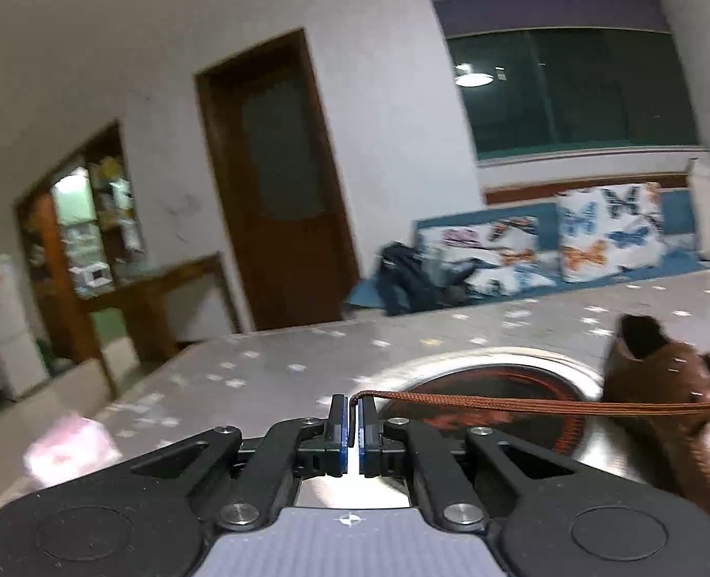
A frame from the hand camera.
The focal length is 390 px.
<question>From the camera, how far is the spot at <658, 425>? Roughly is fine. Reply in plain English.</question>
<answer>Roughly 20 cm from the viewpoint.</answer>
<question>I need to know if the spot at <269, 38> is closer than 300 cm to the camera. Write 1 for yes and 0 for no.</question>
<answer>1</answer>
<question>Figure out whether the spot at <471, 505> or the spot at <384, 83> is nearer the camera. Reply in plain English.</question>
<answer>The spot at <471, 505> is closer.</answer>
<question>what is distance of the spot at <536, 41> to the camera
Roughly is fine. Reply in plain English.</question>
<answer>Estimated at 214 cm.</answer>
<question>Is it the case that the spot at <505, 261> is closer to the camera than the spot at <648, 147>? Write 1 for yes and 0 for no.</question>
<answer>1</answer>
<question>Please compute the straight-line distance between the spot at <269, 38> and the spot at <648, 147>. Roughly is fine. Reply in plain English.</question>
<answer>Straight line: 272 cm.</answer>
